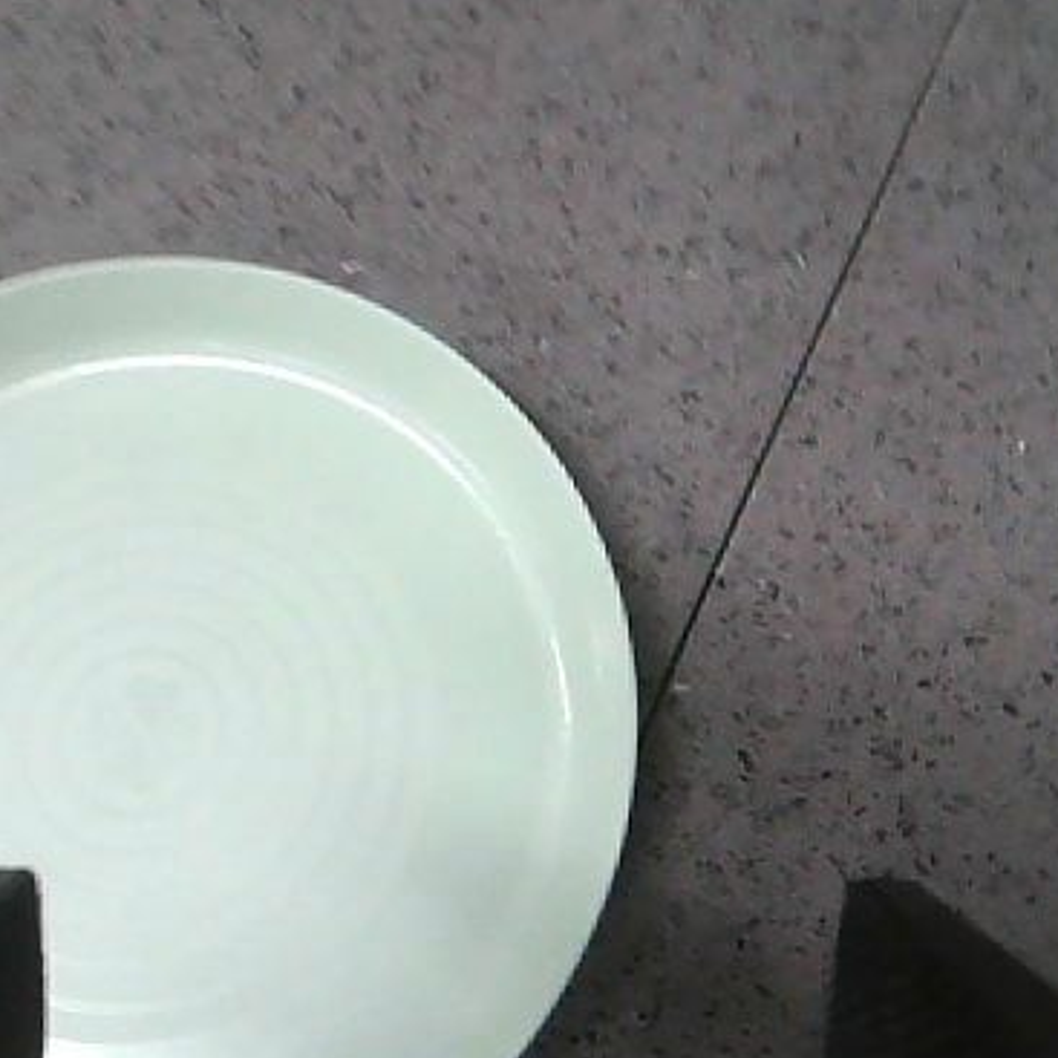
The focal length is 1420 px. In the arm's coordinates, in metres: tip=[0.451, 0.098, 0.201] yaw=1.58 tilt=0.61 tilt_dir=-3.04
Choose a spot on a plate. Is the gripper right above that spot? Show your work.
Plate: pixel (151, 580)
Going straight down, the gripper lands at: (477, 966)
Error right in the image: about -0.066 m
Error up in the image: about 0.075 m
Image right, in the arm's axes = (cos(yaw), sin(yaw)) = (cos(1.58), sin(1.58)) = (-0.009, 1.000)
Image up, in the arm's axes = (-sin(yaw), cos(yaw)) = (-1.000, -0.009)
Move = error right * image right + error up * image up = -0.066 * (-0.009, 1.000) + 0.075 * (-1.000, -0.009) = (-0.074, -0.067) m
Goal = tip + move = (0.451, 0.098) + (-0.074, -0.067) = (0.377, 0.031) m
Distance to move = sqrt((-0.074)^2 + (-0.067)^2) = 0.100 m
Lined up (within 0.02 m)? 0.100 >= 0.02, so no
